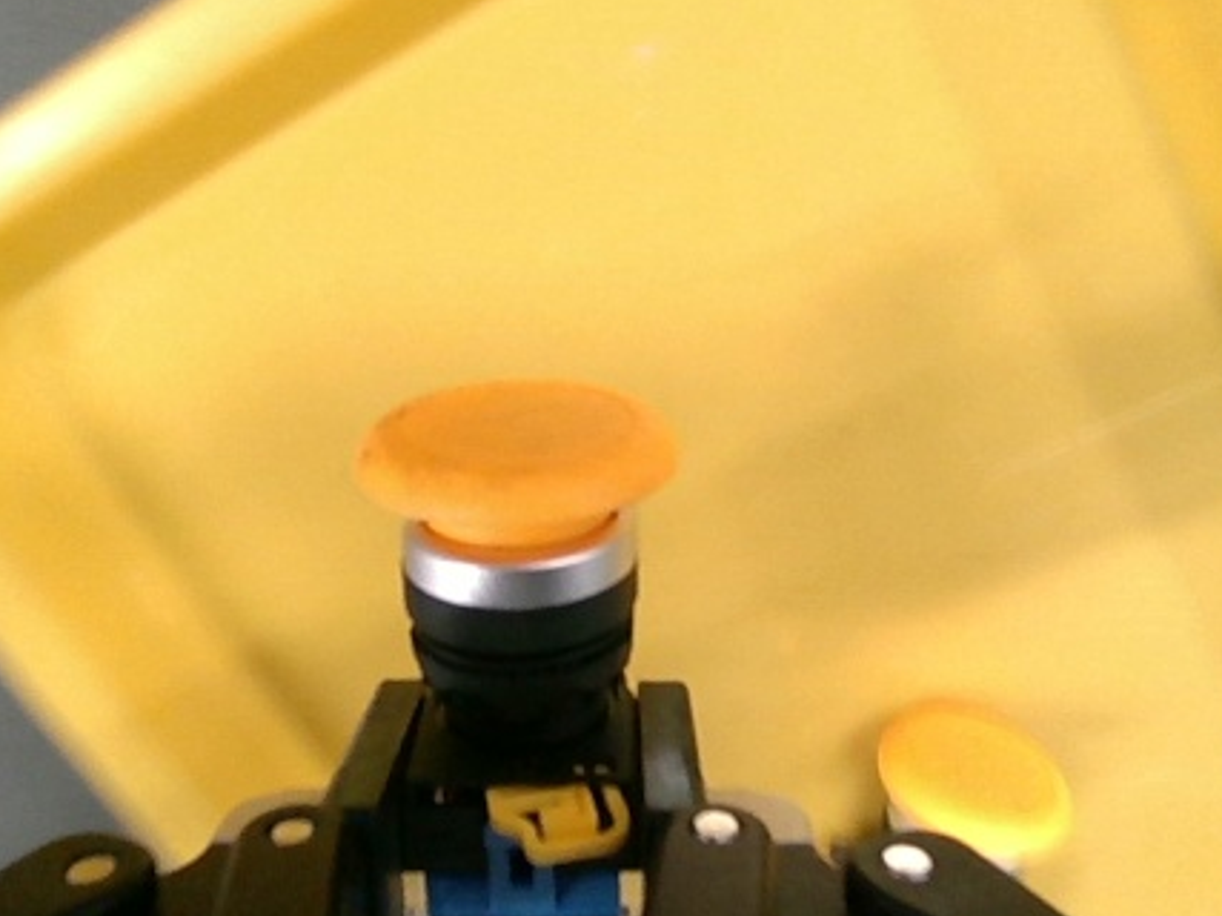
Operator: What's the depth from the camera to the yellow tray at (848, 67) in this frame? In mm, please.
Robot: Around 199 millimeters.
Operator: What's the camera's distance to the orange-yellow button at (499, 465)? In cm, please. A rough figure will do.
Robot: 13 centimeters.
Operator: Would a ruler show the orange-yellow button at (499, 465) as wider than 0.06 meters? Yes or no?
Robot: no
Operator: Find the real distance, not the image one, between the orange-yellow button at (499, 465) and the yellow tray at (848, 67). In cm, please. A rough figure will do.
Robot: About 11 centimeters apart.
